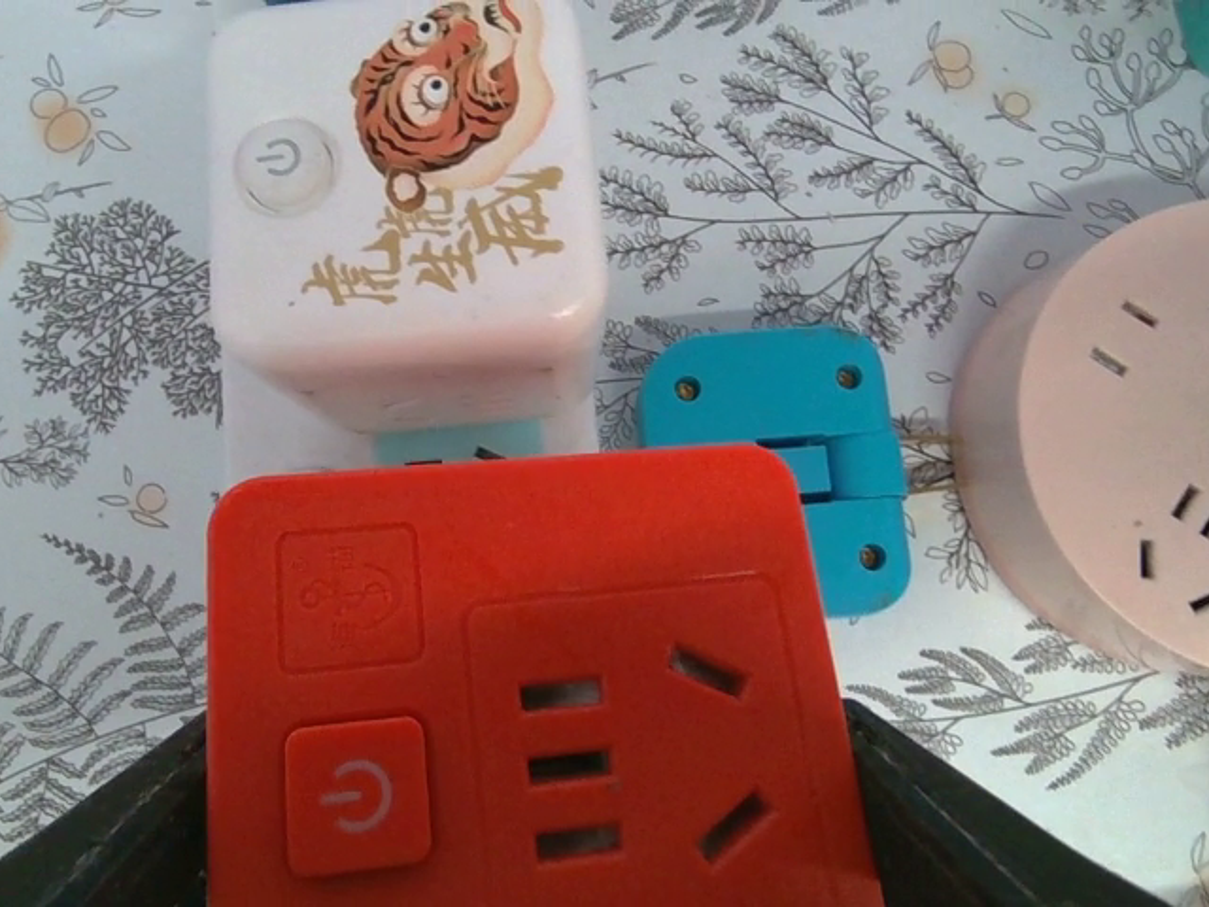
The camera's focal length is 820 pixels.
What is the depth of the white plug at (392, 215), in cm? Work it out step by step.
Actual size ≈ 5.4 cm
Edges: (212, 219), (597, 212)
Size in the image = √((597 − 212)² + (219 − 212)²) = 385 px
Depth = focal length × actual size ÷ size in the image = 820 × 5.4 ÷ 385 = 11.5 cm
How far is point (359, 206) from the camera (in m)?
0.114
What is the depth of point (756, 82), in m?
0.210
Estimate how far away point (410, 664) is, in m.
0.074
